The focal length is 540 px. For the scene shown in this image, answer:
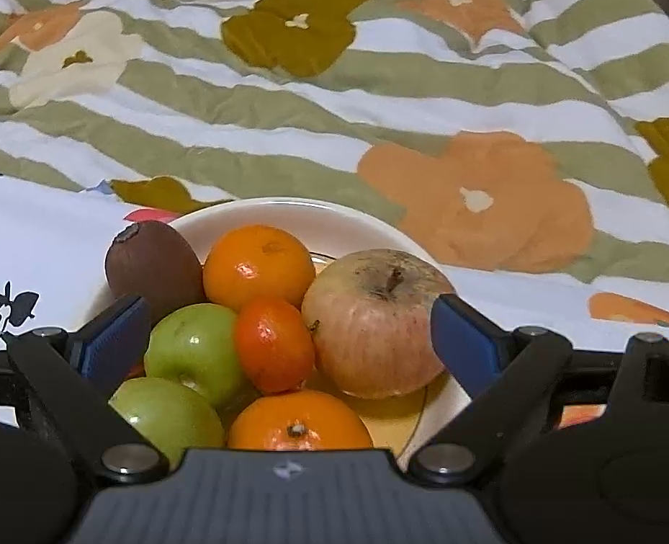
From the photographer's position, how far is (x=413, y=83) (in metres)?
0.712

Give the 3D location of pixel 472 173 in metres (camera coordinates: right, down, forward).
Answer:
(0.169, -0.116, 0.633)

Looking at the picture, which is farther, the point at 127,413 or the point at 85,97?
the point at 85,97

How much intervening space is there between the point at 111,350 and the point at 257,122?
0.657m

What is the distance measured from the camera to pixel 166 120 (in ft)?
2.404

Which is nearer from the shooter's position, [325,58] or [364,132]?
[364,132]

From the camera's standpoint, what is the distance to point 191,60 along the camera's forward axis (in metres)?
0.806

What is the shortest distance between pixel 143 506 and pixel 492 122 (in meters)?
0.701

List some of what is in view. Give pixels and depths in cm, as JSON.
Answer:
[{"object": "brown kiwi", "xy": [153, 269], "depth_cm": 26.0}, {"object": "bowl", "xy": [278, 212], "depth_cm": 31.5}, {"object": "red-yellow apple", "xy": [375, 323], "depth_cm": 22.5}, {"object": "green apple", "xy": [199, 352], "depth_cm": 22.8}, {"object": "small dark orange", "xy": [276, 334], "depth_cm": 21.7}]

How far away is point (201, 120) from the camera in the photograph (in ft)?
2.418

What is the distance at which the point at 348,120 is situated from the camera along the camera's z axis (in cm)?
70.6

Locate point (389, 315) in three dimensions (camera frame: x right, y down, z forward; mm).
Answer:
(23, 18, 225)

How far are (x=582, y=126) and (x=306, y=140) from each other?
371 mm

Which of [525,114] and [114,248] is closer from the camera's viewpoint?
[114,248]

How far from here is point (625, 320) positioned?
308mm

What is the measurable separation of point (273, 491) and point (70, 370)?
0.043 meters

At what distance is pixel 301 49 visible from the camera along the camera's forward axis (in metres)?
0.798

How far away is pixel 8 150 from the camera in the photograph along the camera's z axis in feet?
2.297
